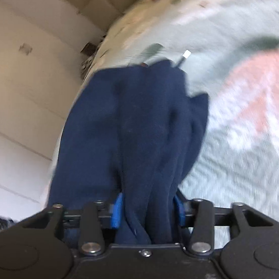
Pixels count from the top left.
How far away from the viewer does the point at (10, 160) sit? I'd say 1117 mm.
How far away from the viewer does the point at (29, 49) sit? I'd say 1518 mm.
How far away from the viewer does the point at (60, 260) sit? I'd say 48 mm.
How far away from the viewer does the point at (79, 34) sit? I'd say 1792 mm.
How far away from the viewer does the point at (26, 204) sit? I'd say 1106 mm.
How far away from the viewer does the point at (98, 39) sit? I'd say 1840 mm.
